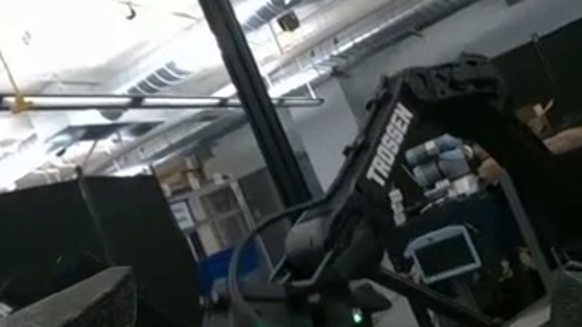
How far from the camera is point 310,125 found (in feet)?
14.757

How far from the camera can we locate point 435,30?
4428 mm

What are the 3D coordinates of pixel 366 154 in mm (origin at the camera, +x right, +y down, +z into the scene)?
(62, -6, 463)

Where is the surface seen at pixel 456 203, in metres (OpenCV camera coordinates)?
(0.713, 0.175, 2.416)

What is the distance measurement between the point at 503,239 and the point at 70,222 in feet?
6.388

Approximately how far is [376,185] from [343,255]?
68 millimetres

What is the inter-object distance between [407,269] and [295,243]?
7.136 feet

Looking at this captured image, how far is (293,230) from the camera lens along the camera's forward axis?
0.439 meters

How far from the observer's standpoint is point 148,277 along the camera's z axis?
2739 mm

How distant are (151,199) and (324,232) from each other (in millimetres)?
2798

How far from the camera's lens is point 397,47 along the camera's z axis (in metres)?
4.525

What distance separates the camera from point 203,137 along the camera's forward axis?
4.414m

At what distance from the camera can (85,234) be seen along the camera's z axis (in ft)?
8.393

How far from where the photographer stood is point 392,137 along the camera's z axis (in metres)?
0.481

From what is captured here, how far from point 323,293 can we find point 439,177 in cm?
223.3

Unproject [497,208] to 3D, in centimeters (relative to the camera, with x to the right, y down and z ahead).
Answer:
(88.1, 19.5, 238.4)

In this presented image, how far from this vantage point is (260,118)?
786 millimetres
